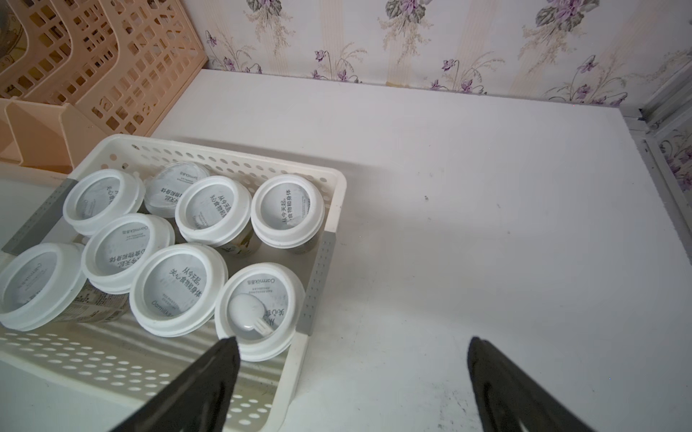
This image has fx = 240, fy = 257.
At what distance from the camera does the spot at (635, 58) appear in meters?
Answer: 0.364 meters
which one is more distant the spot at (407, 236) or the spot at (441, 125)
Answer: The spot at (441, 125)
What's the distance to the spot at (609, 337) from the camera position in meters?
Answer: 0.243 meters
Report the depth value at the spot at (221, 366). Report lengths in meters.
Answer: 0.084 meters
